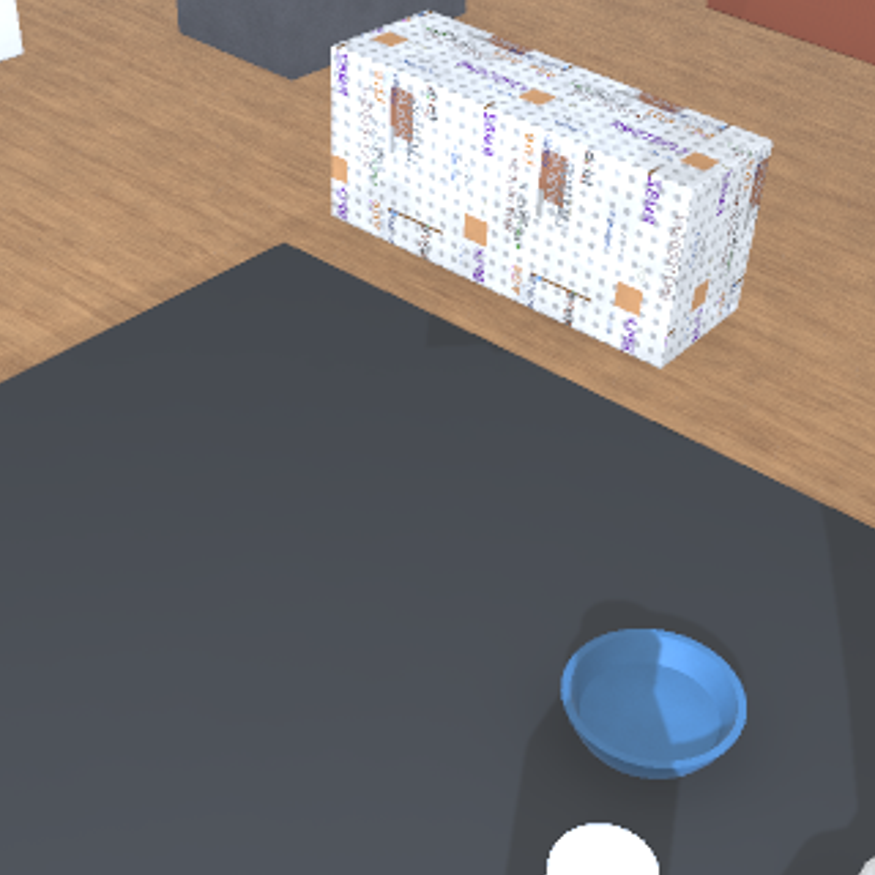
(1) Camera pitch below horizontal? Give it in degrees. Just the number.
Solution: 37
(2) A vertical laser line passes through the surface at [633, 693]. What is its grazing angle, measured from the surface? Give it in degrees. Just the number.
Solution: 90
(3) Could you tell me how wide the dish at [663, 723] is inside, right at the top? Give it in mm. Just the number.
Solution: 71
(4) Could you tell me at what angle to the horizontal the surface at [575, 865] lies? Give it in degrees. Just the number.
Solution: 0
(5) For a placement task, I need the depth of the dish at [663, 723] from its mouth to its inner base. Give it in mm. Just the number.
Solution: 12
